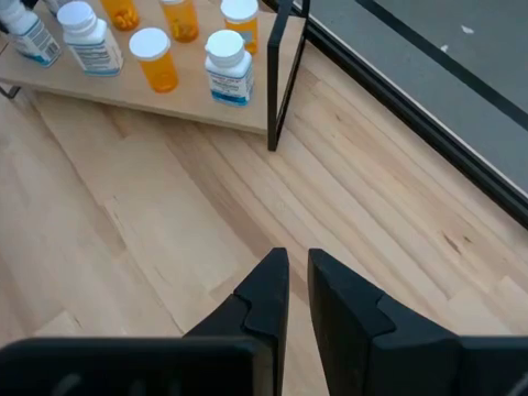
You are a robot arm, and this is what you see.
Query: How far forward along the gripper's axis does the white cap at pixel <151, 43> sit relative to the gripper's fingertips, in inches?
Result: Approximately 13.7 in.
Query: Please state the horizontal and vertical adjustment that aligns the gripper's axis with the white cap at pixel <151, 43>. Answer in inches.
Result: 5.6 in left, 3.1 in up.
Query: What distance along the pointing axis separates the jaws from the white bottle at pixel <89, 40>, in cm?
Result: Approximately 36.0 cm.
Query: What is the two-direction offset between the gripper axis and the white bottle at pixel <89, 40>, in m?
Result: 0.219 m left, 0.084 m up.
